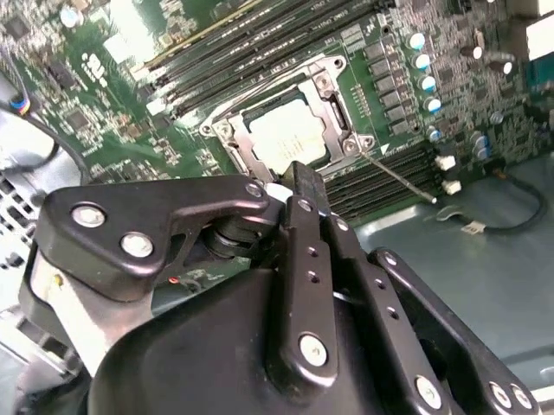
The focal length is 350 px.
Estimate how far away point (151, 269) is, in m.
0.069
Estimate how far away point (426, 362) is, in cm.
7.3
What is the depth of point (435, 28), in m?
0.197
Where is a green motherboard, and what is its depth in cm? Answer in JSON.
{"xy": [162, 88], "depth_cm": 20.8}
